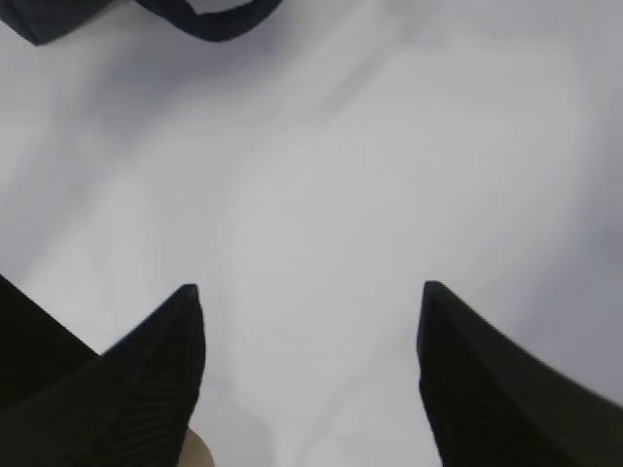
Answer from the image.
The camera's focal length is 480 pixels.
In the photo, does the bag at [42, 21] appear to the left of the hand? Yes or no? Answer: yes
From the wrist camera's point of view, how high or low is the bag at [42, 21] relative to the gripper's aim? Answer in a sentence. Answer: Offset is 6.0 centimetres up.
Along the gripper's pointing direction, would the bag at [42, 21] lie beyond a 9 centimetres advance? Yes or no? Answer: yes
